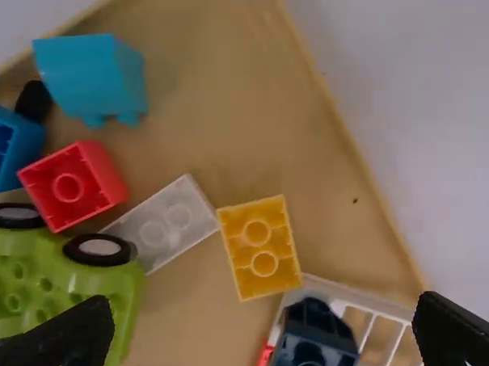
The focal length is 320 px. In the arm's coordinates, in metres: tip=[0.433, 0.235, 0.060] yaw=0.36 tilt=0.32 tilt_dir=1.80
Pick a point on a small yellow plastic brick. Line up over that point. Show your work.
Small yellow plastic brick: at (260, 247)
Where the gripper would land: (259, 254)
Error right in the image ≈ 0.000 m
Error up in the image ≈ 0.003 m
Image right, in the arm's axes = (cos(yaw), sin(yaw)) = (cos(0.36), sin(0.36)) = (0.936, 0.352)
Image up, in the arm's axes = (-sin(yaw), cos(yaw)) = (-0.352, 0.936)
Move = error right × image right + error up × image up = 0.000 × (0.936, 0.352) + 0.003 × (-0.352, 0.936) = (-0.001, 0.003) m
Target = tip + move = (0.433, 0.235) + (-0.001, 0.003) = (0.432, 0.238) m
Length of the move = √((-0.001)² + 0.003²) = 0.003 m
Lined up to begin with (within 0.02 m)? 0.003 < 0.02, so yes
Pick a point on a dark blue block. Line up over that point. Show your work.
Dark blue block: at (311, 351)
Where the gripper would land: (259, 254)
Error right in the image ≈ 0.021 m
Error up in the image ≈ -0.033 m
Image right, in the arm's axes = (cos(yaw), sin(yaw)) = (cos(0.36), sin(0.36)) = (0.936, 0.352)
Image up, in the arm's axes = (-sin(yaw), cos(yaw)) = (-0.352, 0.936)
Move = error right × image right + error up × image up = 0.021 × (0.936, 0.352) + (-0.033) × (-0.352, 0.936) = (0.031, -0.023) m
Target = tip + move = (0.433, 0.235) + (0.031, -0.023) = (0.464, 0.212) m
Length of the move = √(0.031² + (-0.023)²) = 0.039 m
Lined up to begin with (within 0.02 m)? 0.039 ≥ 0.02, so no
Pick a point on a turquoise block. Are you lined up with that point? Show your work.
Turquoise block: at (95, 77)
Where the gripper would land: (259, 254)
Error right in the image ≈ -0.066 m
Error up in the image ≈ 0.078 m
Image right, in the arm's axes = (cos(yaw), sin(yaw)) = (cos(0.36), sin(0.36)) = (0.936, 0.352)
Image up, in the arm's axes = (-sin(yaw), cos(yaw)) = (-0.352, 0.936)
Move = error right × image right + error up × image up = -0.066 × (0.936, 0.352) + 0.078 × (-0.352, 0.936) = (-0.089, 0.050) m
Target = tip + move = (0.433, 0.235) + (-0.089, 0.050) = (0.344, 0.285) m
Length of the move = √((-0.089)² + 0.050²) = 0.102 m
Lined up (within 0.02 m)? 0.102 ≥ 0.02, so no
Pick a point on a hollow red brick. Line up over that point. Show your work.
Hollow red brick: at (74, 186)
Where the gripper would land: (259, 254)
Error right in the image ≈ -0.087 m
Error up in the image ≈ 0.033 m
Image right, in the arm's axes = (cos(yaw), sin(yaw)) = (cos(0.36), sin(0.36)) = (0.936, 0.352)
Image up, in the arm's axes = (-sin(yaw), cos(yaw)) = (-0.352, 0.936)
Move = error right × image right + error up × image up = -0.087 × (0.936, 0.352) + 0.033 × (-0.352, 0.936) = (-0.093, 0.000) m
Target = tip + move = (0.433, 0.235) + (-0.093, 0.000) = (0.340, 0.235) m
Length of the move = √((-0.093)² + 0.000²) = 0.093 m
Lined up to begin with (within 0.02 m)? 0.093 ≥ 0.02, so no
